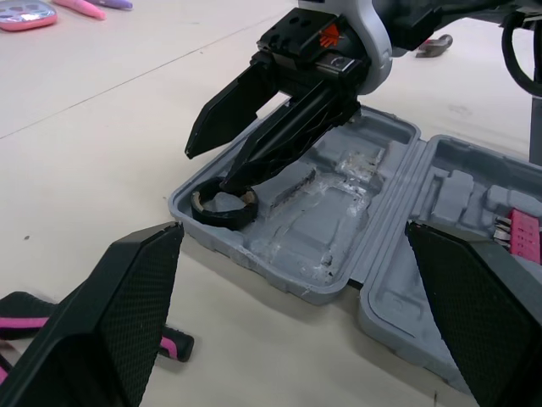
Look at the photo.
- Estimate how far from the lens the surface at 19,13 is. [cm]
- 45.9 cm
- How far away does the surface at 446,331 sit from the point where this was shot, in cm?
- 8.2 cm
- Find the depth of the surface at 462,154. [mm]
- 274 mm
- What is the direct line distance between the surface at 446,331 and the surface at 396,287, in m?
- 0.106 m
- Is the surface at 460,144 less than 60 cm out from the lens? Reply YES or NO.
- YES
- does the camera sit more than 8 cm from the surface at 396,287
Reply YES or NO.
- YES
